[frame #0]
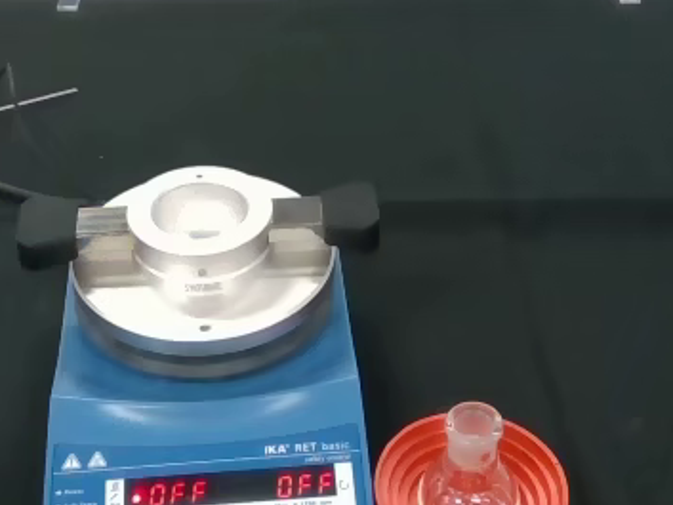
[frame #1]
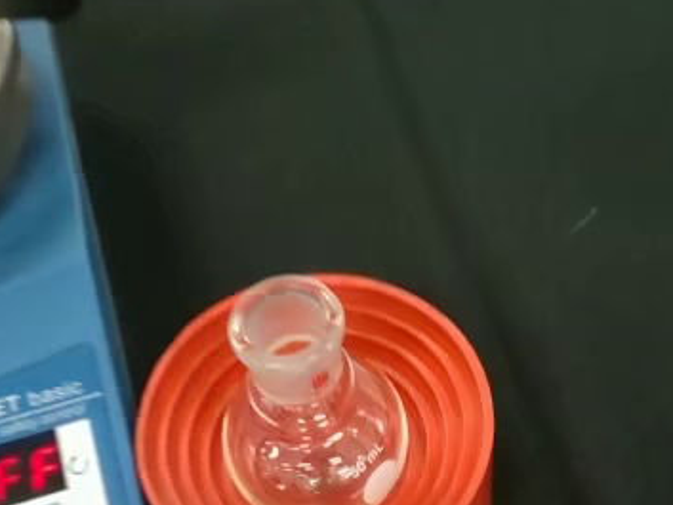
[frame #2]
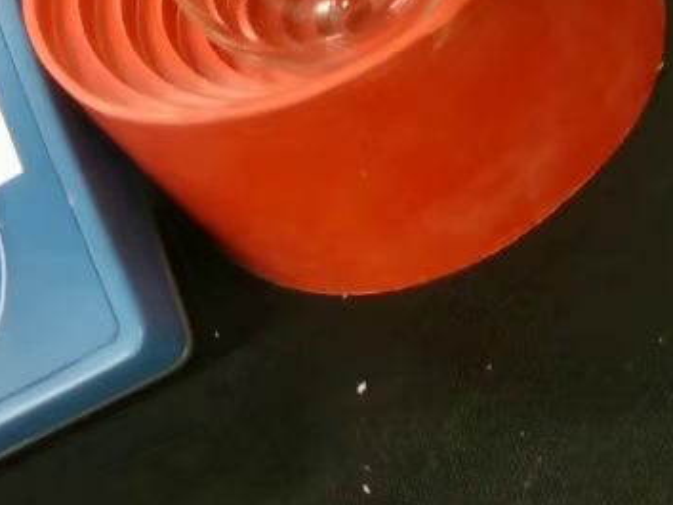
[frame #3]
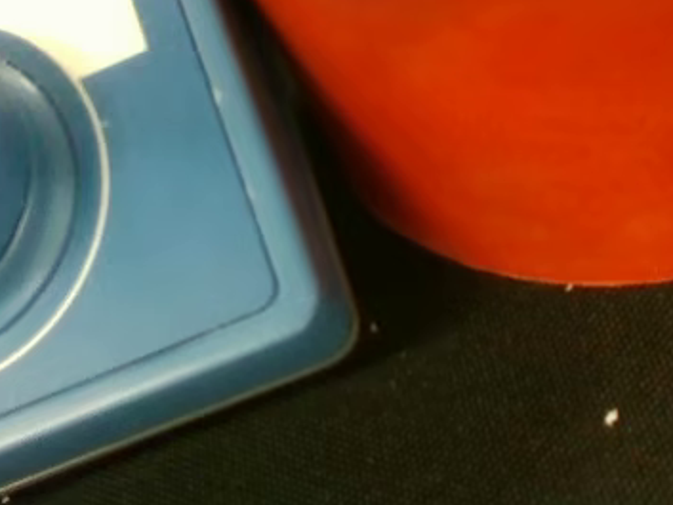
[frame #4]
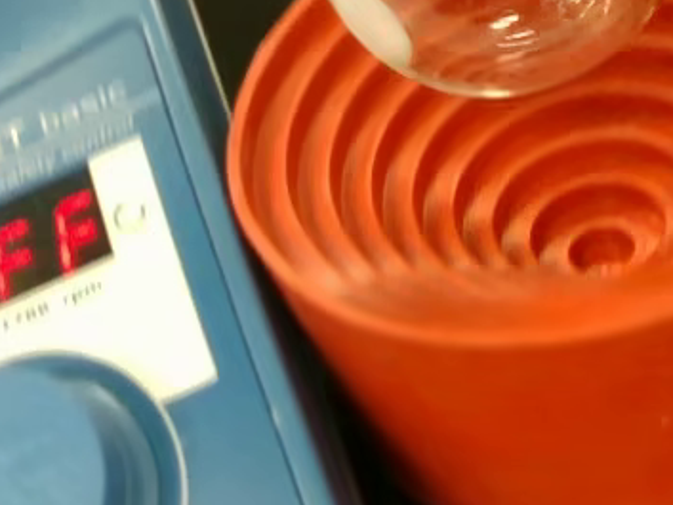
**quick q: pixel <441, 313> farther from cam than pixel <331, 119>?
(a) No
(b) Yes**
(a) No

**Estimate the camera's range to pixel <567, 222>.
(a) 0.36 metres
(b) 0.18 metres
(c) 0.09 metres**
(b) 0.18 metres

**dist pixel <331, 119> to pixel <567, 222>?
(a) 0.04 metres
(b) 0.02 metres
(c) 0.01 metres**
(a) 0.04 metres

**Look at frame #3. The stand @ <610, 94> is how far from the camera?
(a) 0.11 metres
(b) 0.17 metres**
(a) 0.11 metres

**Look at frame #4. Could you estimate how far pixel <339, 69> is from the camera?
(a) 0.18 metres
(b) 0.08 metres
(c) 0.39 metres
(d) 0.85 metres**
(a) 0.18 metres

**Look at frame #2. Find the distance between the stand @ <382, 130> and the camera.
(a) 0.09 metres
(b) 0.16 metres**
(b) 0.16 metres

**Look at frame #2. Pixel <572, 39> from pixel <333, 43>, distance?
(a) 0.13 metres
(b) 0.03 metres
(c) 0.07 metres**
(b) 0.03 metres

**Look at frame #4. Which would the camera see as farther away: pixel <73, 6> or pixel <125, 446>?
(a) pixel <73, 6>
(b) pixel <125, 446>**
(a) pixel <73, 6>

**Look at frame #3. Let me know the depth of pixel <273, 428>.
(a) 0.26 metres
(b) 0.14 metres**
(b) 0.14 metres

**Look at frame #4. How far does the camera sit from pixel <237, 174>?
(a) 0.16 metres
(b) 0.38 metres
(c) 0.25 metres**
(a) 0.16 metres

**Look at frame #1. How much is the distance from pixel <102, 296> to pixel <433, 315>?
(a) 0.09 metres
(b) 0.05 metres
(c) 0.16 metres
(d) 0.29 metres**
(a) 0.09 metres

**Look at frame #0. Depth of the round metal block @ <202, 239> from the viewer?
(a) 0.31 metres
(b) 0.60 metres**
(b) 0.60 metres

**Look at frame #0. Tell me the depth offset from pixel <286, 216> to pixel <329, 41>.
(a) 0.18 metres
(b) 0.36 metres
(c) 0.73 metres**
(b) 0.36 metres

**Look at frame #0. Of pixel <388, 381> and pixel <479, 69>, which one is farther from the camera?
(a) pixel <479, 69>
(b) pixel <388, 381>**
(a) pixel <479, 69>

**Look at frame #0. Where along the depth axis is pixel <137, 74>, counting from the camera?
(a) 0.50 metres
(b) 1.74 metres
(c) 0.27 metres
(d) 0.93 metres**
(d) 0.93 metres

